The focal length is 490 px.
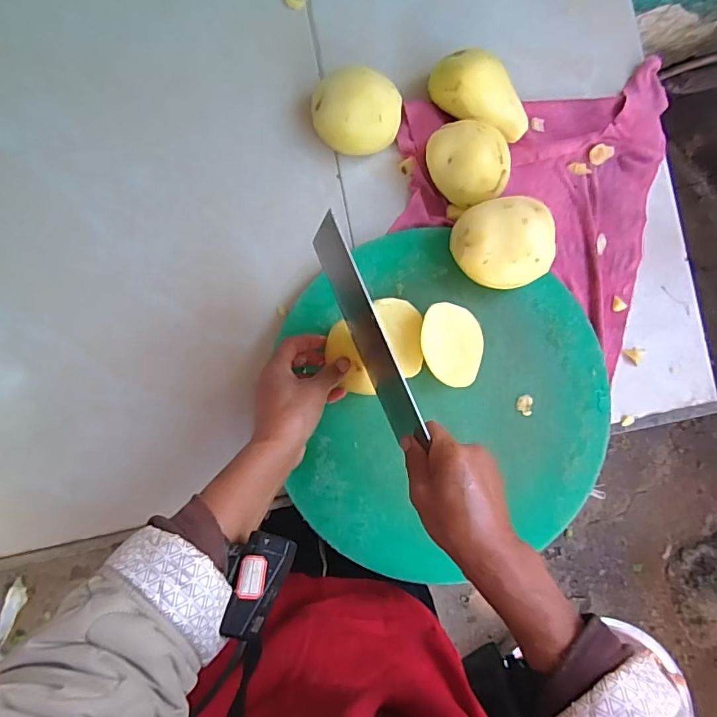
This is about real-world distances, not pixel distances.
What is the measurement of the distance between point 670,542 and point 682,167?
1.121m

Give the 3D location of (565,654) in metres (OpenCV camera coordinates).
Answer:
(0.133, 0.190, 0.317)

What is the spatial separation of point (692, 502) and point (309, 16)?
149.0cm

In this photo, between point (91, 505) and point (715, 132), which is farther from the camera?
point (715, 132)

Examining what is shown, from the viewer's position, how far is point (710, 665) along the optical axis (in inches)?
51.91

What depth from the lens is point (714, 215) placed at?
5.256ft

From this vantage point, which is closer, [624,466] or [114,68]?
[114,68]

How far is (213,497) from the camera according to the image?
0.374 meters

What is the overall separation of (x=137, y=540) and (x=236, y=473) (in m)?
0.084

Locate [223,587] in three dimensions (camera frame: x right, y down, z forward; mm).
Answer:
(-91, 154, 332)

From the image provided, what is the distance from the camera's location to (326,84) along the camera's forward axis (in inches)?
22.24

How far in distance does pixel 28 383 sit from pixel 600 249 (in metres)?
0.722

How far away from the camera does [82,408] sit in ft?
1.879

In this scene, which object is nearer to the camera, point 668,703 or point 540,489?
point 668,703

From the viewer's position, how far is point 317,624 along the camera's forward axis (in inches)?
23.24

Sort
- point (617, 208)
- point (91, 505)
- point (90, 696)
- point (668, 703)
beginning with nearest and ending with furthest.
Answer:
1. point (90, 696)
2. point (668, 703)
3. point (91, 505)
4. point (617, 208)

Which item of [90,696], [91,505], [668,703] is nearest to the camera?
[90,696]

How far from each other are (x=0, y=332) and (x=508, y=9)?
2.466 ft

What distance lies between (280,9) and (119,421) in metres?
0.536

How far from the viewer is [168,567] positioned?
1.040ft

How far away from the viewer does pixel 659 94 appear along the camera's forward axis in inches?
25.95

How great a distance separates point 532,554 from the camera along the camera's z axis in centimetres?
36.8

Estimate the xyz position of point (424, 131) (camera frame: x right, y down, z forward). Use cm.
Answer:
(8.3, -28.5, 62.0)
